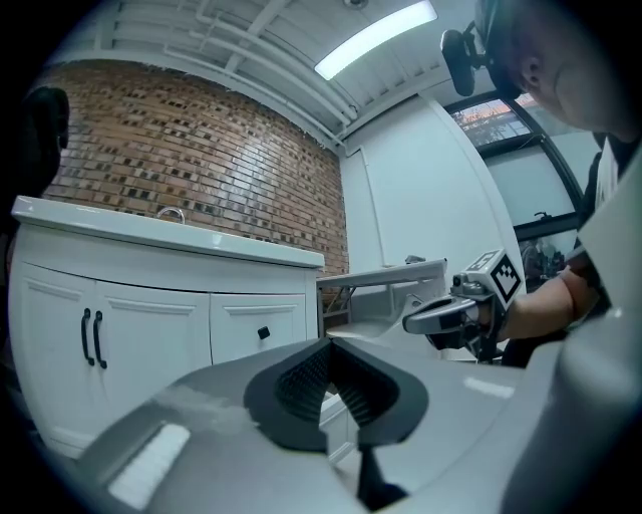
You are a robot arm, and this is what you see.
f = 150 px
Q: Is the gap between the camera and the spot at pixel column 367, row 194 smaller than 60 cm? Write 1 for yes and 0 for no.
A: 0
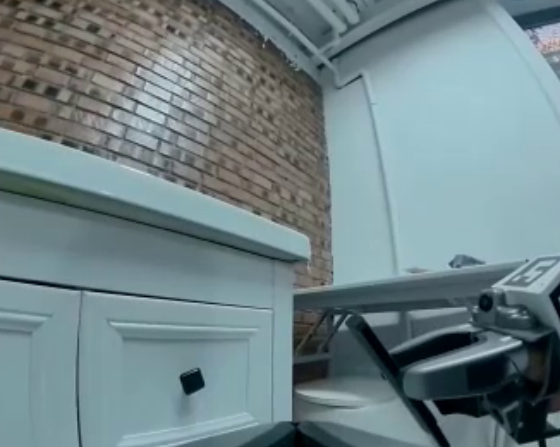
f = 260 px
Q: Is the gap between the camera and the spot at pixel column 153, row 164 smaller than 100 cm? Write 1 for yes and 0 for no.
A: 1
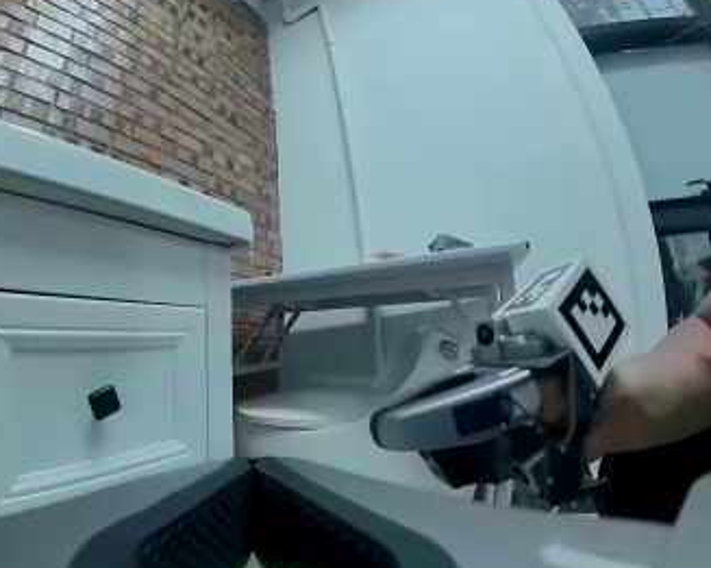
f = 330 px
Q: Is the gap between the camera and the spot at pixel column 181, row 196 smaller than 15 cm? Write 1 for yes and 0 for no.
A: 0
